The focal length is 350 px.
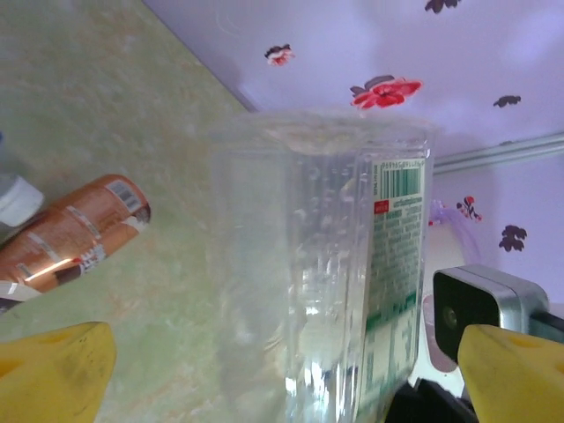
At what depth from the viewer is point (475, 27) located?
478 mm

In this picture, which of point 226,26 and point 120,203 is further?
point 226,26

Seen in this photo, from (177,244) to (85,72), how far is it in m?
0.203

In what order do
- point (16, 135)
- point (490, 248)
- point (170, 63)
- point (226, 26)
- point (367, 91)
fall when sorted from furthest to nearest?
point (490, 248) > point (367, 91) > point (226, 26) > point (170, 63) > point (16, 135)

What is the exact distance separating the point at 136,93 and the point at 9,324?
259 mm

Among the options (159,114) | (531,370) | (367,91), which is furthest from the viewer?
(367,91)

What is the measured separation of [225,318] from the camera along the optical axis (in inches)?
18.34

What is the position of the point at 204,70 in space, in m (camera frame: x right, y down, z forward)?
(-0.115, -0.207, 0.509)

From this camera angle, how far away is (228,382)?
17.82 inches

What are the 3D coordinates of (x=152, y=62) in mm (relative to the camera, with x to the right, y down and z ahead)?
(-158, -182, 419)

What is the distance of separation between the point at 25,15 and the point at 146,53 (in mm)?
132

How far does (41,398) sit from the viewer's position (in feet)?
0.215

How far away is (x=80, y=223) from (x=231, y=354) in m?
0.292

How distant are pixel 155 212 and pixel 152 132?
3.72 inches

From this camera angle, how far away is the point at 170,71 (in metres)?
0.445

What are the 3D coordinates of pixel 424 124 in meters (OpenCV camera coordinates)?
(0.282, -0.171, 0.683)

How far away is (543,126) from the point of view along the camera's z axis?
2.237 ft

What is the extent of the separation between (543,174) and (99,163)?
813mm

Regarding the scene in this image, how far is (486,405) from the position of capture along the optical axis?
0.077 metres

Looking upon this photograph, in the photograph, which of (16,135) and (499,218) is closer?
(16,135)

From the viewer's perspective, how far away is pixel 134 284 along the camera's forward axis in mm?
350

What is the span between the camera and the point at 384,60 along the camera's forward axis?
0.533m

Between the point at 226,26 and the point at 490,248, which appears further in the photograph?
the point at 490,248
